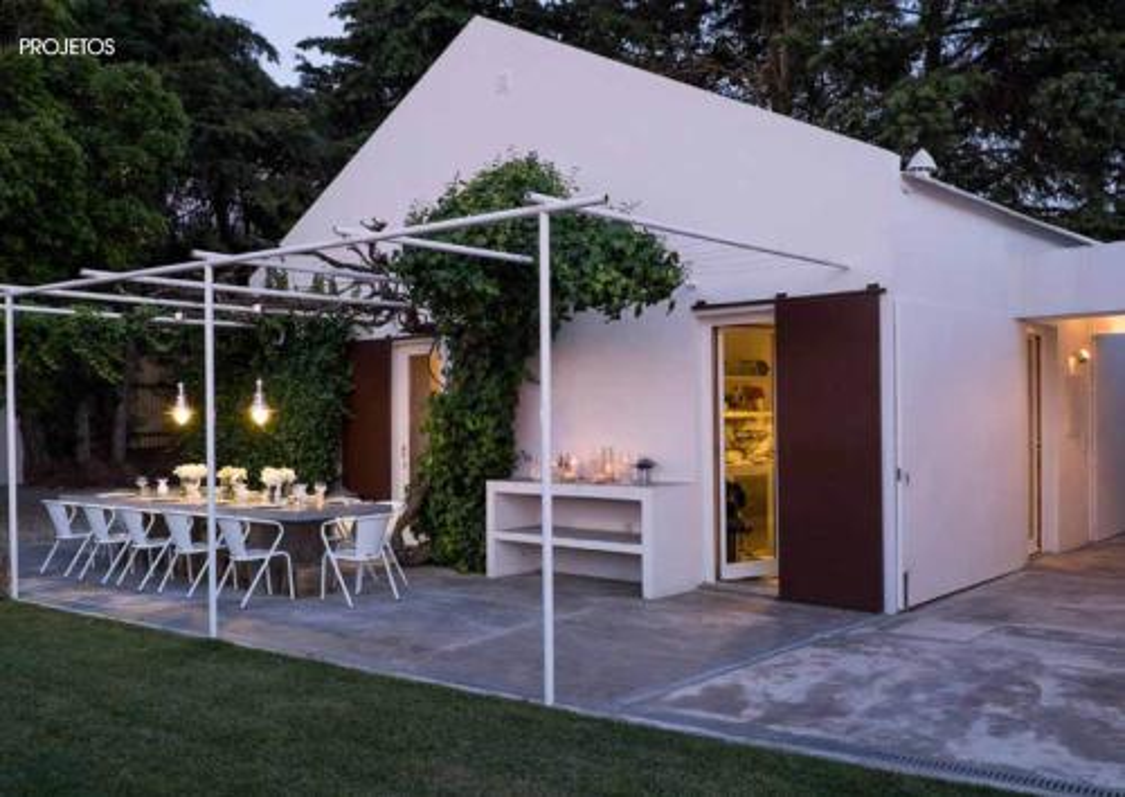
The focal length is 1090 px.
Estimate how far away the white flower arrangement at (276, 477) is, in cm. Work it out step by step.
Endpoints: (260, 477), (296, 477)
Actual size ≈ 31.0 cm
Size in the image = 296 - 260 = 36 px
Distance = focal length × actual size / size in the image = 1090 × 31.0 / 36 = 938.6 cm
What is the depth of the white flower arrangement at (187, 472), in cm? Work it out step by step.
Endpoints: (172, 472), (206, 472)
Actual size ≈ 31.4 cm
Size in the image = 206 - 172 = 34 px
Distance = focal length × actual size / size in the image = 1090 × 31.4 / 34 = 1006.6 cm
